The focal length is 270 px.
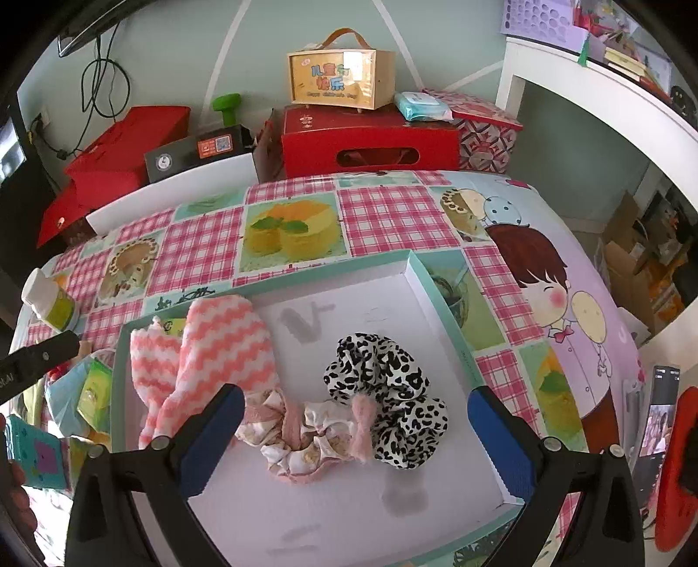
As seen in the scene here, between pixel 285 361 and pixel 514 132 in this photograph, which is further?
pixel 514 132

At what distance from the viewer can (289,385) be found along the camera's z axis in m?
0.20

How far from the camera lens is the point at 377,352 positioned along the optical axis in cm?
16.9

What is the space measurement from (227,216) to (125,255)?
17.8 cm

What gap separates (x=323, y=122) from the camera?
403 mm

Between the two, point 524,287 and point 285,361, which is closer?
point 285,361

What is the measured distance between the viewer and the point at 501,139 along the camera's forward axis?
46.0 centimetres

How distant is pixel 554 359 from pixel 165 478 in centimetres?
28.3

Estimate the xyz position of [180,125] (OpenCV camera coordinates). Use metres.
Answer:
(-0.391, -0.412, 0.405)

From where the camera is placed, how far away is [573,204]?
33.20 inches

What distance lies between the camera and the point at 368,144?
40.6 cm

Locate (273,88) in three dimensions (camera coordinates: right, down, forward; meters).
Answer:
(-0.197, -0.538, 0.471)

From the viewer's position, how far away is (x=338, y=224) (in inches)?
11.66

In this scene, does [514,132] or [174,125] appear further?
[514,132]

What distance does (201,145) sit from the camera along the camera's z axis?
12.88 inches

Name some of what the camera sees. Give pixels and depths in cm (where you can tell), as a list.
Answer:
- floral scrunchie (301, 435): 15.0 cm
- phone (661, 415)
- leopard scrunchie (388, 393): 15.9 cm
- sock (213, 353): 16.6 cm

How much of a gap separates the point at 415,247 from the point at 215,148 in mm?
356

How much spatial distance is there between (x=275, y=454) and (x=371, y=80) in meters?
0.56
